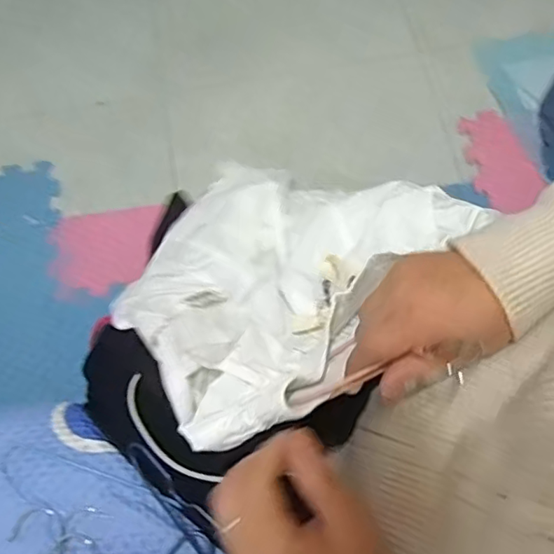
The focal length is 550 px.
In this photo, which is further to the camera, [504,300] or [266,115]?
[266,115]

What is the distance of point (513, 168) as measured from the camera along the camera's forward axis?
115.0 cm

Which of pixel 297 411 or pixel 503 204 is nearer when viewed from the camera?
pixel 297 411

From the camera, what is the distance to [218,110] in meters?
1.223

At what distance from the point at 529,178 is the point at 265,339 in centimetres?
90.1

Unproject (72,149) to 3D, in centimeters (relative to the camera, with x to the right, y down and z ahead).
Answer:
(-43.9, -27.3, 114.2)

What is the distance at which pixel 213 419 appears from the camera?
1.288 feet

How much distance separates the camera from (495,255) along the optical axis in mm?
343

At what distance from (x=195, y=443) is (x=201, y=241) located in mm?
271

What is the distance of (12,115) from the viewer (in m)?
1.162

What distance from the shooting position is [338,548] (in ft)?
1.021

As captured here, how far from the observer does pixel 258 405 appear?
0.379 meters

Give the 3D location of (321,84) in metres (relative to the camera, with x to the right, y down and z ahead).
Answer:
(0.105, -0.454, 1.279)

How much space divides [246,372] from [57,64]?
1082 millimetres

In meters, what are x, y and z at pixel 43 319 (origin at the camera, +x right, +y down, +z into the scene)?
(-0.450, 0.082, 1.045)

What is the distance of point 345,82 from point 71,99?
63.5cm

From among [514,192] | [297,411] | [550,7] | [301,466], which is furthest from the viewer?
[550,7]

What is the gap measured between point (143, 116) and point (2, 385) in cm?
62.1

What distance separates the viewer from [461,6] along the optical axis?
148.7cm

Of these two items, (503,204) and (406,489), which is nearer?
(406,489)

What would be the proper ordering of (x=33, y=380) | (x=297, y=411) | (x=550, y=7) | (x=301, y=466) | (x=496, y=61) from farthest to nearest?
(x=550, y=7)
(x=496, y=61)
(x=33, y=380)
(x=297, y=411)
(x=301, y=466)

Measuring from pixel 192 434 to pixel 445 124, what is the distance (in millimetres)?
1099

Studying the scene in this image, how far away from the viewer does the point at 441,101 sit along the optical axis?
4.215ft
